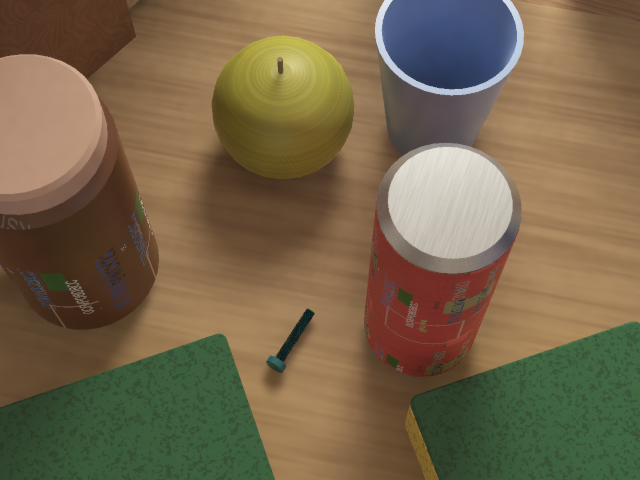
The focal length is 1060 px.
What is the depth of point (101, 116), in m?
0.39
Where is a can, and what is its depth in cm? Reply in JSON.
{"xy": [437, 255], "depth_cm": 37.4}
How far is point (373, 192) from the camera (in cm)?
53.4
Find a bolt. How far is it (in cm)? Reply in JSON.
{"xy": [289, 343], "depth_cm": 49.4}
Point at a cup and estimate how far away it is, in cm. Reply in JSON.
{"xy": [444, 61], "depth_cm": 53.5}
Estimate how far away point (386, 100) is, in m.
0.51
